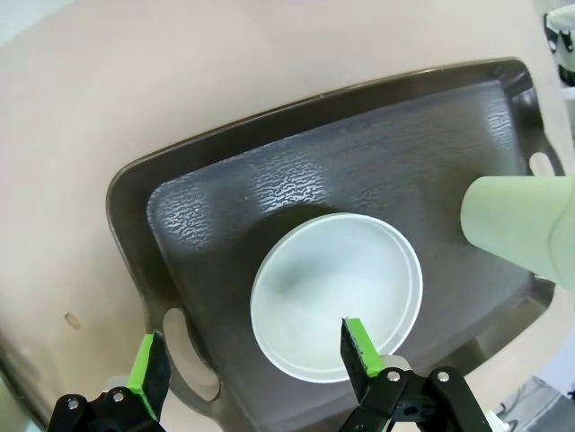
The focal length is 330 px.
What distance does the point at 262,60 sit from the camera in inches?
8.39

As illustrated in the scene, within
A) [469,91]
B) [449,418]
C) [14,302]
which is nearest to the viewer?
[449,418]

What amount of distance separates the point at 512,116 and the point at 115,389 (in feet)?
1.217

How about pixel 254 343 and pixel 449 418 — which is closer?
pixel 449 418

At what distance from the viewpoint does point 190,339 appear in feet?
0.773

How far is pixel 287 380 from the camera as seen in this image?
25.6cm

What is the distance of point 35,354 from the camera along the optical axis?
0.706 ft

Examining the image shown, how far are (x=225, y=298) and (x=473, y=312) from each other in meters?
0.247

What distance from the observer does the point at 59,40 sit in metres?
0.180

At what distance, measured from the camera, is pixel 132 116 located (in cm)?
20.3

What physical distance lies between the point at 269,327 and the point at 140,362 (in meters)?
0.112

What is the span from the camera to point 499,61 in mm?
220

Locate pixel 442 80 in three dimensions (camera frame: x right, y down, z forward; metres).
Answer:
(0.129, -0.113, 0.221)

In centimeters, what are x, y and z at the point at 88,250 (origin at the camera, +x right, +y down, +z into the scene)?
(-14.2, 2.1, 21.2)

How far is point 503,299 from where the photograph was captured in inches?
11.57

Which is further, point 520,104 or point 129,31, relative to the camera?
point 520,104

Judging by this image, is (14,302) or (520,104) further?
(520,104)

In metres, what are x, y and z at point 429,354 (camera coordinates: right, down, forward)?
(0.148, 0.131, 0.284)

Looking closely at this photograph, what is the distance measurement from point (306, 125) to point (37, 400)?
354 mm

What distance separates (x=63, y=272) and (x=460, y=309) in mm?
355

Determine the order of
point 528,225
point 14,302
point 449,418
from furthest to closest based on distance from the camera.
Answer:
point 14,302 > point 528,225 > point 449,418

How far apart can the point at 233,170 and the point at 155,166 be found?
0.053 meters

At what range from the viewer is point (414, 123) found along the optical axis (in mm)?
237
